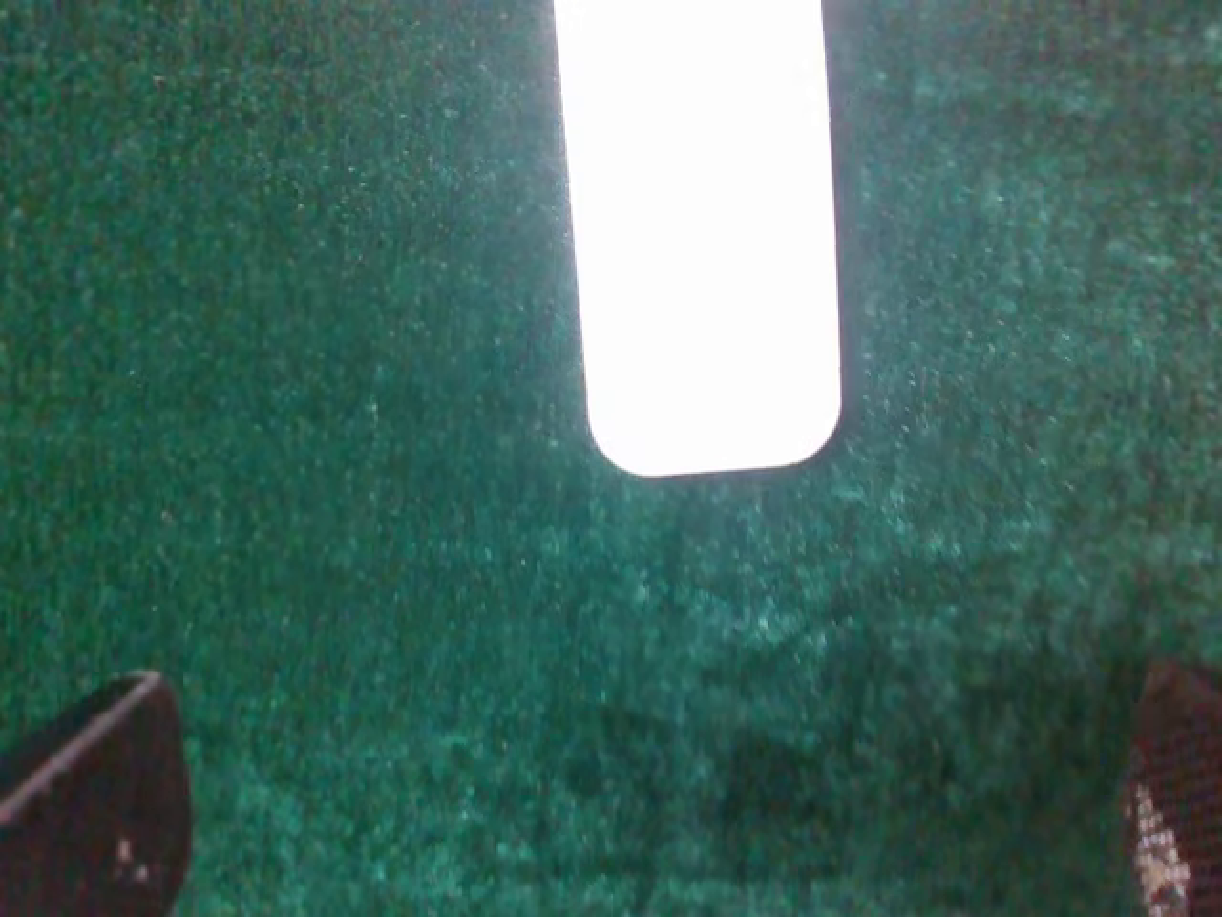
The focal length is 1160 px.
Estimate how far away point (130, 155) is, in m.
0.300
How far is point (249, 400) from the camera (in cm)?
30.6
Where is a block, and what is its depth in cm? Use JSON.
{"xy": [705, 230], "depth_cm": 29.8}
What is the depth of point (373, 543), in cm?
31.0
